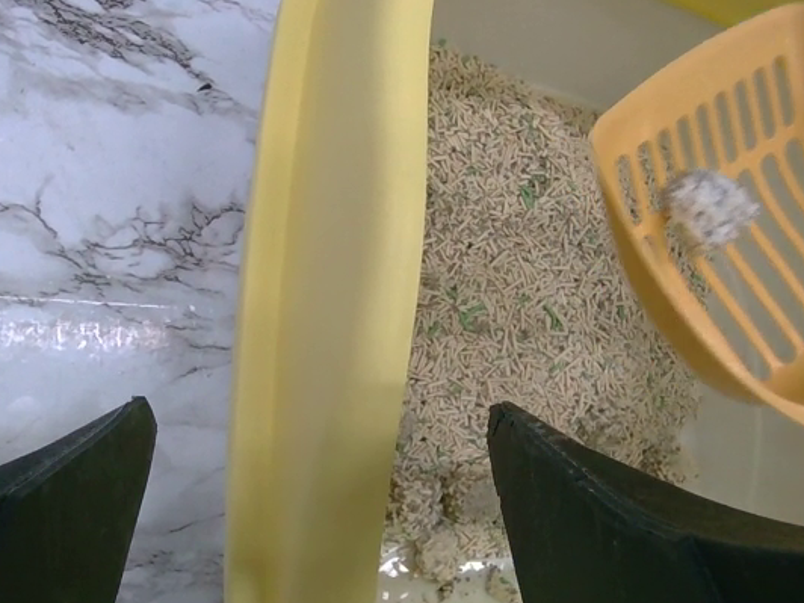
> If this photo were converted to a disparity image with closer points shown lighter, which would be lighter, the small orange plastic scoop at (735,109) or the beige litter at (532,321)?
the small orange plastic scoop
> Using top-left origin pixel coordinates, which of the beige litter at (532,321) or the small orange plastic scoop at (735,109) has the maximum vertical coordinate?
the beige litter
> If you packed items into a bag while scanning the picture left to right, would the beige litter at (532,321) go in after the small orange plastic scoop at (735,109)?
no
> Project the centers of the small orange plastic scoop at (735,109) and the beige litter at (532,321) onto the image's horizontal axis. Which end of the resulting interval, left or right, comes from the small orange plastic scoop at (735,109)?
right
